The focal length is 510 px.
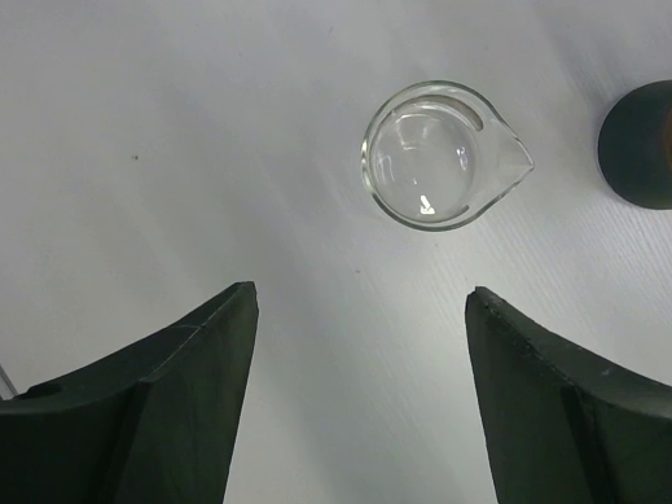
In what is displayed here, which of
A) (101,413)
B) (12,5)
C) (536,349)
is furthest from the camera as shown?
(12,5)

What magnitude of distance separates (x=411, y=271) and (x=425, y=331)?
47 millimetres

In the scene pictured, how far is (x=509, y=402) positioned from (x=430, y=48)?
312mm

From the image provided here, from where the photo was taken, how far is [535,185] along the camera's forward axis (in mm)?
363

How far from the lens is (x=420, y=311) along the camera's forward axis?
1.259 ft

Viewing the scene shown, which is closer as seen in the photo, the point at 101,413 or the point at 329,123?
the point at 101,413

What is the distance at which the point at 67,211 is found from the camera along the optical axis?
0.402 meters

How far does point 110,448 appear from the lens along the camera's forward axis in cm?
6.8

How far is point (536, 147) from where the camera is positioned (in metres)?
0.360

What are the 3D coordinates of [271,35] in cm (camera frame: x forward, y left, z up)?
(36.9, 4.8, 16.0)

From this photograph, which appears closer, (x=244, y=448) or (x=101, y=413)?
(x=101, y=413)

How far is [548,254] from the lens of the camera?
1.209 ft

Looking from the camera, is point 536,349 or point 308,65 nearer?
point 536,349

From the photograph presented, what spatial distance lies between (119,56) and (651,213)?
413 mm

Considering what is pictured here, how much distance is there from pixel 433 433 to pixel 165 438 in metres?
0.344

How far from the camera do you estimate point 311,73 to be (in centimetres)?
37.0

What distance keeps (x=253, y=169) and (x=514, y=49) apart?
0.689 feet

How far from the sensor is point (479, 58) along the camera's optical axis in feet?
1.169

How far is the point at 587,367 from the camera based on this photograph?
8.6 centimetres

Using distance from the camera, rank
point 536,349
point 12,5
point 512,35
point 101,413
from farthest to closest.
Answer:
point 12,5, point 512,35, point 536,349, point 101,413

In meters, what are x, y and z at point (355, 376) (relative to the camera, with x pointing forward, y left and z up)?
(0.395, -0.015, -0.096)

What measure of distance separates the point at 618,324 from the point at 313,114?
276 mm

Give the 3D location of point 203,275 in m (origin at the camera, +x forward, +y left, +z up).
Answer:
(0.397, 0.102, -0.018)
